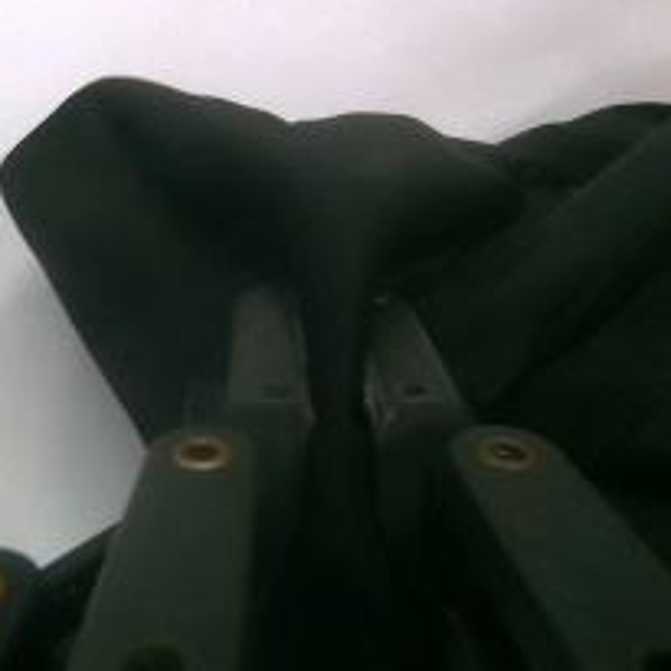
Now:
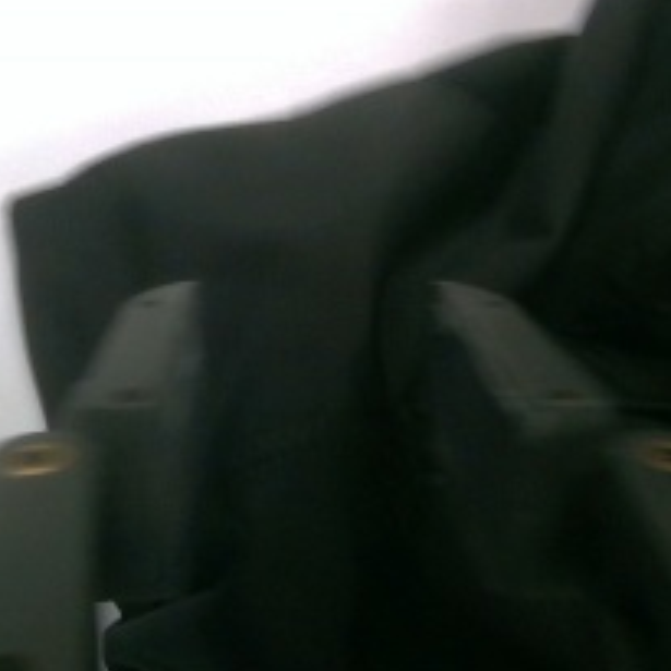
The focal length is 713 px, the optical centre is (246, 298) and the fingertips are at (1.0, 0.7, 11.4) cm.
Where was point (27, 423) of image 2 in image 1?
[43, 449]
